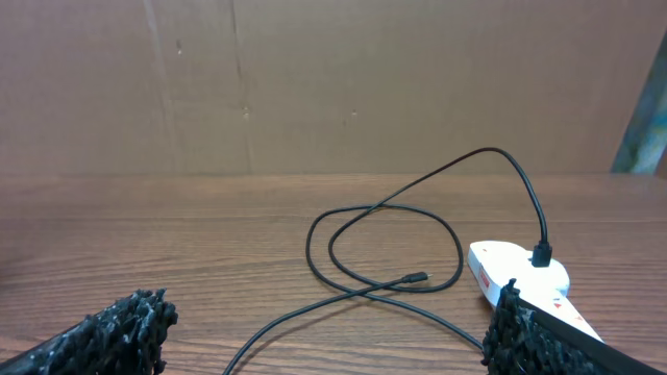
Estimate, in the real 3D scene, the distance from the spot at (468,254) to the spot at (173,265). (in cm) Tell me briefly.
approx 34.4 cm
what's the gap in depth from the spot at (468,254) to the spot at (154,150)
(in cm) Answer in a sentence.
The gap is 25.5 cm.
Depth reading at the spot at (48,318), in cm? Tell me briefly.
Somewhere near 33.1 cm.
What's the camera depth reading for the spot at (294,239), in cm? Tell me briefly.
44.6 cm from the camera.
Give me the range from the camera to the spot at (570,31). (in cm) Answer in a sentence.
The spot at (570,31) sits about 52.2 cm away.
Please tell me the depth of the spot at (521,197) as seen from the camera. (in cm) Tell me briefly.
About 53.4 cm from the camera.
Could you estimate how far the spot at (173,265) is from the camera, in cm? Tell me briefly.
40.2 cm, roughly.
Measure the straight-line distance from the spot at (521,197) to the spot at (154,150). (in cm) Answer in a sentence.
It's about 64.8 cm.
